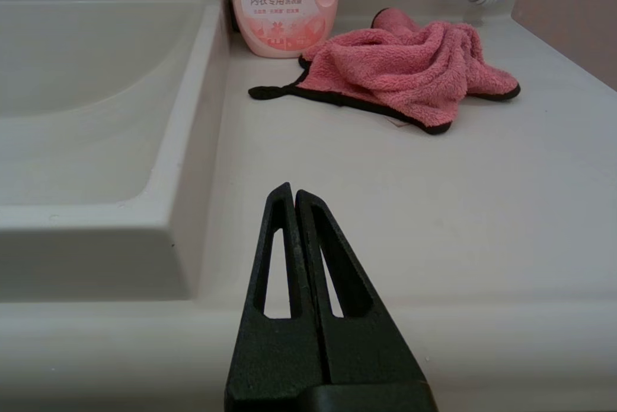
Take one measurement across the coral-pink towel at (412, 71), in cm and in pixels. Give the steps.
Physical size: about 19.8 cm
Endpoints: (306, 50), (519, 93)
Size in pixels = sqrt((519 - 306)^2 + (93 - 50)^2) = 217 px
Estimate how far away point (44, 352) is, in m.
0.177
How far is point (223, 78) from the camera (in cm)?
35.0
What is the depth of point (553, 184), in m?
0.259
